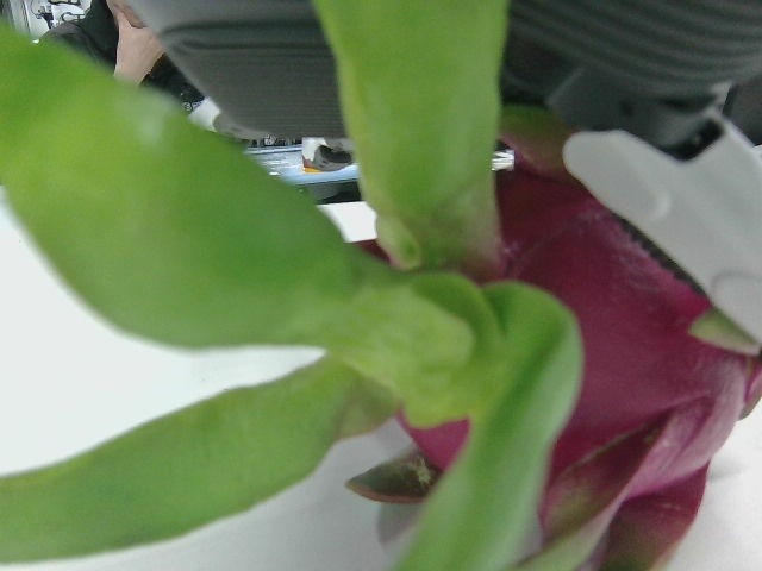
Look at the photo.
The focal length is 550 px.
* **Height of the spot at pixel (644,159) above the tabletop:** 11.7 cm
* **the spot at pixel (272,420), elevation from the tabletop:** 7.4 cm
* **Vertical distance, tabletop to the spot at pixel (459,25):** 13.4 cm
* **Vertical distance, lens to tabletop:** 13.1 cm
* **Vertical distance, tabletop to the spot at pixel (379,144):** 11.9 cm
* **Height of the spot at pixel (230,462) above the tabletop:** 6.8 cm
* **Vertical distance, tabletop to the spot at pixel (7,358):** 0.0 cm
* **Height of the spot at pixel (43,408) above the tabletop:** 0.0 cm
